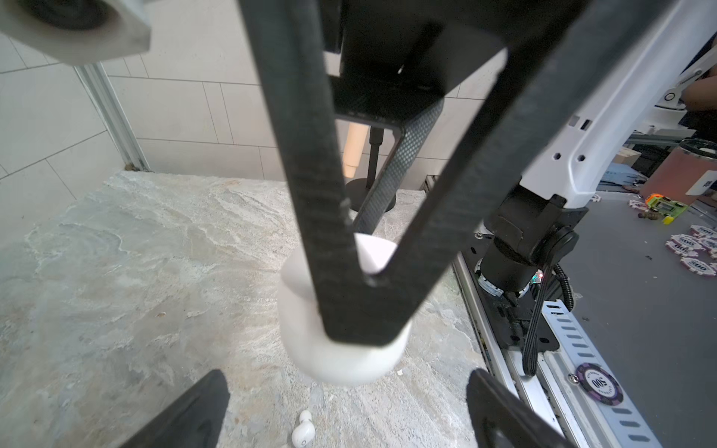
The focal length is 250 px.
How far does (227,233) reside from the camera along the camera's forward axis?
17.39 inches

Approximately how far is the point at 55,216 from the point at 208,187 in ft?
0.89

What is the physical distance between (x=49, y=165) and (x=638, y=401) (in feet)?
3.07

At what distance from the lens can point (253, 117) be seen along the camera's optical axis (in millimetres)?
564

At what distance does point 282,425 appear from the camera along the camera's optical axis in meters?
0.24

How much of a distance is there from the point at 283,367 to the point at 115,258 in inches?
12.82

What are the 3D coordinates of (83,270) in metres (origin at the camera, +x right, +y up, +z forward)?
(-0.390, -0.044, 0.371)

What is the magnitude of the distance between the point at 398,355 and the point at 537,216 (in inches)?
11.32

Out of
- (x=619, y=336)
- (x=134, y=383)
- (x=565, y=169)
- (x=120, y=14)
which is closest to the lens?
(x=120, y=14)

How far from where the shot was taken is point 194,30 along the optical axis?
0.47 metres

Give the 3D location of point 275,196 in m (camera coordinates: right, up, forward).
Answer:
(-0.150, 0.080, 0.527)

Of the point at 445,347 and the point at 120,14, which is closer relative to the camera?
the point at 120,14

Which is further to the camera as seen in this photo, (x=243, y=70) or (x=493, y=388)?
(x=243, y=70)

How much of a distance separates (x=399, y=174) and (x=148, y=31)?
0.10m

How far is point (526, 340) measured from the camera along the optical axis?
29.8cm

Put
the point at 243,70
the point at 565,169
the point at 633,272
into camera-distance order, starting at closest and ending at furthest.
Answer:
the point at 565,169, the point at 633,272, the point at 243,70

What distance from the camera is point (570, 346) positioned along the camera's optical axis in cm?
31.0

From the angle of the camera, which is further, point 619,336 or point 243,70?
point 243,70

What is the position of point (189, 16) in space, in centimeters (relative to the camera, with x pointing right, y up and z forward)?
(-28.6, 37.9, 45.8)

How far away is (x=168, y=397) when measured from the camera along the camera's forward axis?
0.26m

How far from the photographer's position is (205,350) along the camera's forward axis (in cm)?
29.3

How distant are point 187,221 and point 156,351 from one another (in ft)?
0.78

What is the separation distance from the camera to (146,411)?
24.7cm
